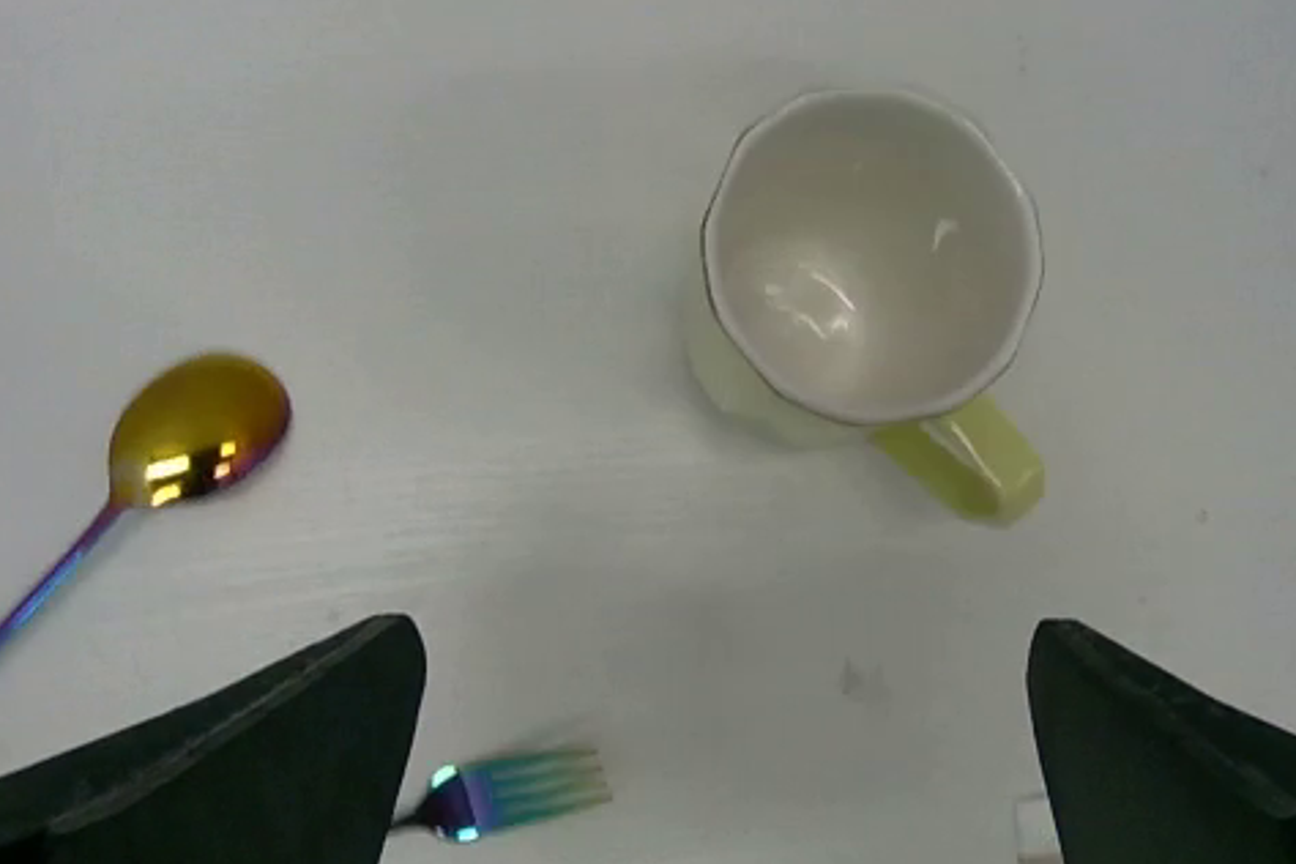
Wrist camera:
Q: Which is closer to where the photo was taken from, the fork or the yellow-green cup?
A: The yellow-green cup, by the look of it.
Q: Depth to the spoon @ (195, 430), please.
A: It's roughly 0.321 m from the lens.
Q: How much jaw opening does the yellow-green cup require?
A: Something like 0.080 m.
